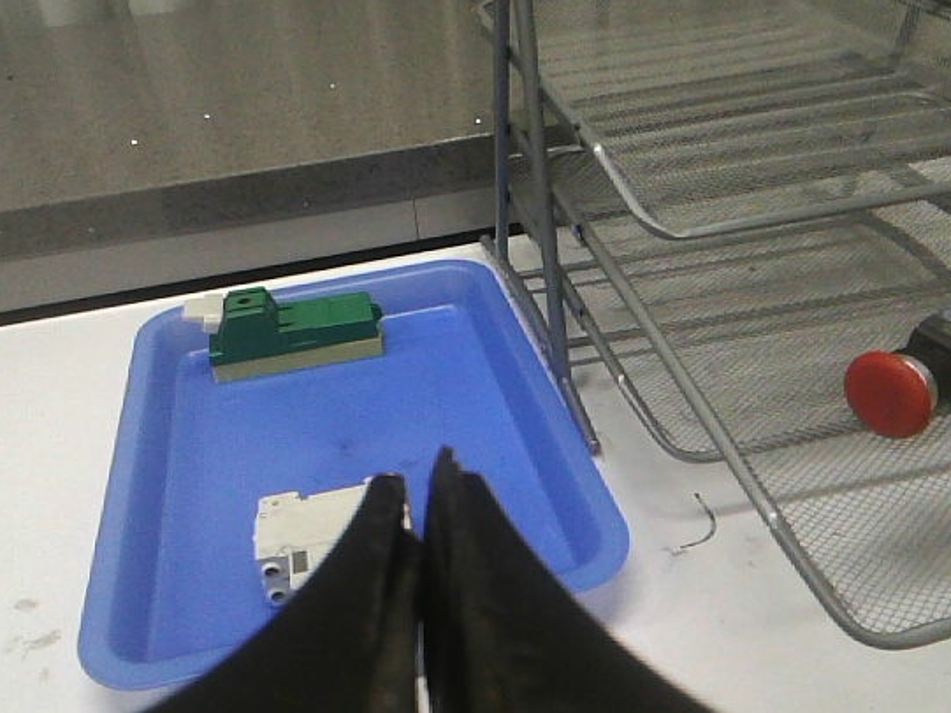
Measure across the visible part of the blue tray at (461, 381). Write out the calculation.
Real size ≈ 25.5 cm
Edge pixels: (104, 511), (564, 407)
Size in pixels = √((564 − 104)² + (511 − 407)²) = 472 px
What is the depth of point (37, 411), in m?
0.588
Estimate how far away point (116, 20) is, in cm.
113.2
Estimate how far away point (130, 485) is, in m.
0.474
